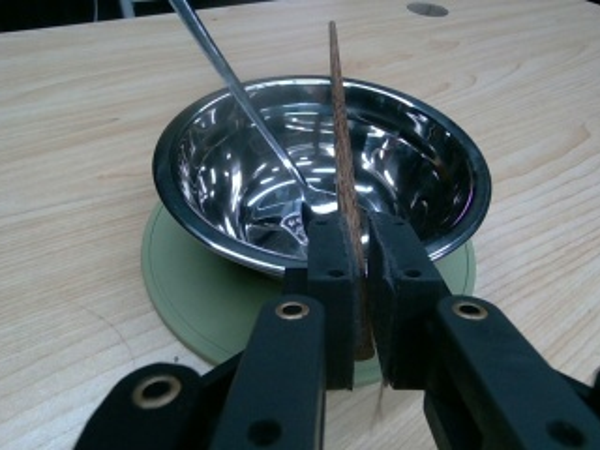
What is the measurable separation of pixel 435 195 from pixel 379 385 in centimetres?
8.5

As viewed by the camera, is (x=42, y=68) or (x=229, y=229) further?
(x=42, y=68)

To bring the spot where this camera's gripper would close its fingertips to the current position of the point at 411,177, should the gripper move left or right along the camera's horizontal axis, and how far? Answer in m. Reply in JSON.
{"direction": "right", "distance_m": 0.041}

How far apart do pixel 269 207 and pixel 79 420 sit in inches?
4.57

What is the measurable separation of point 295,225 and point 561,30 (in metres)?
0.445

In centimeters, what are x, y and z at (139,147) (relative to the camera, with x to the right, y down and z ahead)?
(-9.8, -4.8, 25.3)

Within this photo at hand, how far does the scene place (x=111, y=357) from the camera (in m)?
0.158

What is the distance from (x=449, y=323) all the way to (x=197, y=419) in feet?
0.138

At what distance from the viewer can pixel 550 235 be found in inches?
8.47

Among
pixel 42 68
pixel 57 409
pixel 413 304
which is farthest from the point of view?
pixel 42 68

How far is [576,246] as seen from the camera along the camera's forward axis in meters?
0.210

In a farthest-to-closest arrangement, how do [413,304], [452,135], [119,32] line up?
[119,32]
[452,135]
[413,304]

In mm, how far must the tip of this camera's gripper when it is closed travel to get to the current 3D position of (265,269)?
29

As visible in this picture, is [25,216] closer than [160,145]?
No

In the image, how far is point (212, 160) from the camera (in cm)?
19.2

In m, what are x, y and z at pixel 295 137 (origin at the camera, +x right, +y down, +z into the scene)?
(-0.002, -0.046, 0.215)

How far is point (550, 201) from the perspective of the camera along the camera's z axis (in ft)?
0.769

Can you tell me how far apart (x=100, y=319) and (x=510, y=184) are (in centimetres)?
23.3

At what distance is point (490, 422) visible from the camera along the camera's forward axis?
0.170ft

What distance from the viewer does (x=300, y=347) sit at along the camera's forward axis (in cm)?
6.2

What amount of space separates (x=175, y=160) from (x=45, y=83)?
0.679 feet

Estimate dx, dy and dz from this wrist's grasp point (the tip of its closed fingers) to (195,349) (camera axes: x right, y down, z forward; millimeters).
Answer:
(-54, 40, 45)

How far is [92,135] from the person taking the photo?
25.9cm

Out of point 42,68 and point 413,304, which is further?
point 42,68

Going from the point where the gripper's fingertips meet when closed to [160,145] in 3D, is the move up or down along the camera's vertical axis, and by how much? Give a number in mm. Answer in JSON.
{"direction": "up", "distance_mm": 40}

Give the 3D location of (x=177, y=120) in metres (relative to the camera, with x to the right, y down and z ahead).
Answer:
(-0.054, -0.046, 0.181)

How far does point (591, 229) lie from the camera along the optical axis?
0.220 meters
